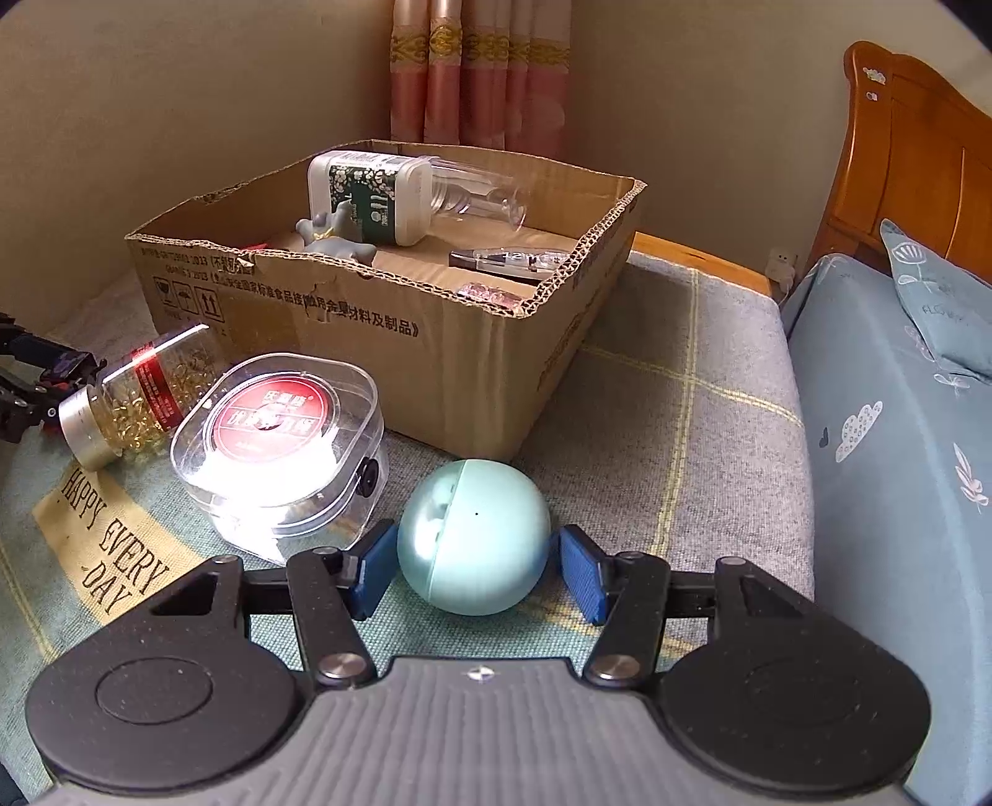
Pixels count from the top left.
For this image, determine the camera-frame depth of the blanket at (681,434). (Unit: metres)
About 0.210 m.

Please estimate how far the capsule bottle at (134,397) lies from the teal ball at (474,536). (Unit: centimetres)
17.0 cm

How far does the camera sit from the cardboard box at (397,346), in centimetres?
It's about 16.1 cm away.

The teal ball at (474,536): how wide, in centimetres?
4.4 cm, roughly.

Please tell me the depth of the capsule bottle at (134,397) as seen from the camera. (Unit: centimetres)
Looks like 17.0 cm.

